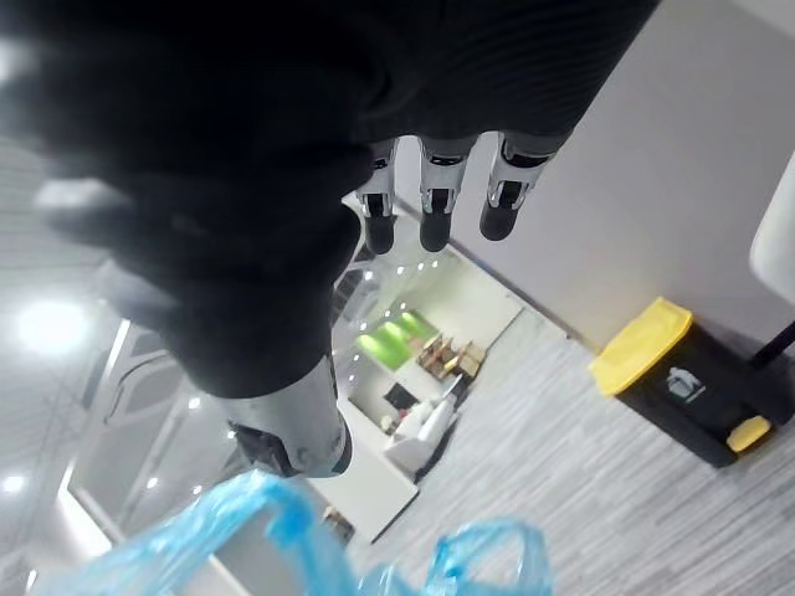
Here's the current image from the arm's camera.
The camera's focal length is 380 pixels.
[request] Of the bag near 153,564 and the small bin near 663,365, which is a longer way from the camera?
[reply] the small bin
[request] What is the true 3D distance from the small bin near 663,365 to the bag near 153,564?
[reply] roughly 133.5 centimetres
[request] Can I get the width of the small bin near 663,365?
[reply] roughly 30.7 centimetres
